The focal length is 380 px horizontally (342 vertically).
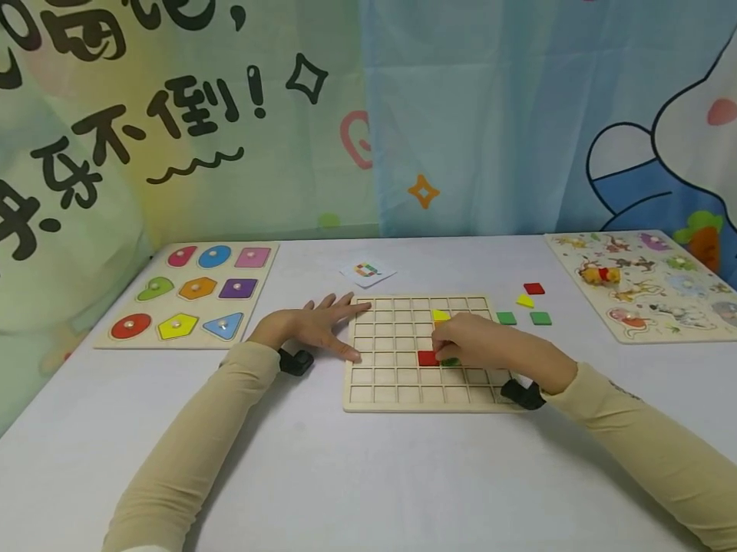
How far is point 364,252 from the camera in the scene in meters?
0.73

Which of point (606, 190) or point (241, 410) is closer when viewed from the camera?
point (241, 410)

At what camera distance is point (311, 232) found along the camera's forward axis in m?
0.81

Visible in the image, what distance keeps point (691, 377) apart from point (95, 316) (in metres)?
0.85

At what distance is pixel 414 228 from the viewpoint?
30.91 inches

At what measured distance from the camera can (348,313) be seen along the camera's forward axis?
0.58 meters

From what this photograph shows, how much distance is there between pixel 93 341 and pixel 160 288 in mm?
132

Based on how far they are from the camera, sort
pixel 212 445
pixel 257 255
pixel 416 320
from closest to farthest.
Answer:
pixel 212 445
pixel 416 320
pixel 257 255

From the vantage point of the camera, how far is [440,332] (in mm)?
469

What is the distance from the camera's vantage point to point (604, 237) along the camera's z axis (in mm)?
726

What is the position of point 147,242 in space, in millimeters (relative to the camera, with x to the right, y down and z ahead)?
(-423, -72, 714)

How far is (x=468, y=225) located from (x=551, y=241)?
0.15m

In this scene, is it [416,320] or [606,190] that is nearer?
[416,320]

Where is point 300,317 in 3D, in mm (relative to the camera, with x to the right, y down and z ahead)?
(-87, 59, 481)

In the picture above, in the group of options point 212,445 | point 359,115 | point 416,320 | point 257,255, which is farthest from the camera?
point 257,255

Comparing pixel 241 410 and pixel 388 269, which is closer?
pixel 241 410

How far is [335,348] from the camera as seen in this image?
51.2 centimetres

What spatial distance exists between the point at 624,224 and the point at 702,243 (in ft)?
0.41

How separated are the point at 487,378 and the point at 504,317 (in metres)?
0.12

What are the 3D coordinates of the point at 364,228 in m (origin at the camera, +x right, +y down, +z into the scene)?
(-0.008, -0.111, 0.791)

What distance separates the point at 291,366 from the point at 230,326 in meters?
0.15

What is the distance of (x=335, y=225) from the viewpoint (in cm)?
79.1

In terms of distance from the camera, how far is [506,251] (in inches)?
28.05
